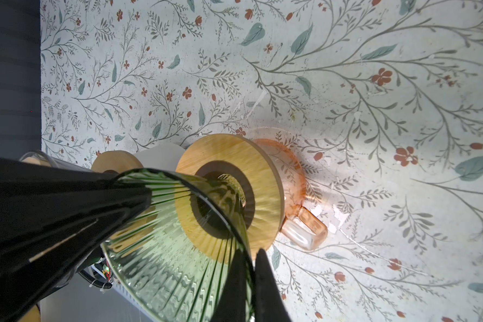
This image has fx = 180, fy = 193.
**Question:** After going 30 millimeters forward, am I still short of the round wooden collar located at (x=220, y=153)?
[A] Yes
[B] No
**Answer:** A

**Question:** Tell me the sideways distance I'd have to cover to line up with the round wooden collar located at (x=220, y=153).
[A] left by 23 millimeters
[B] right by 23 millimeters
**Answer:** A

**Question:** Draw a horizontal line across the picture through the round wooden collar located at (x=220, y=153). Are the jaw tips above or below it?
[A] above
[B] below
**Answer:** B

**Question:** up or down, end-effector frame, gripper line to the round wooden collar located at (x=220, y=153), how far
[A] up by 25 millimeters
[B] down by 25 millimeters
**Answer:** A

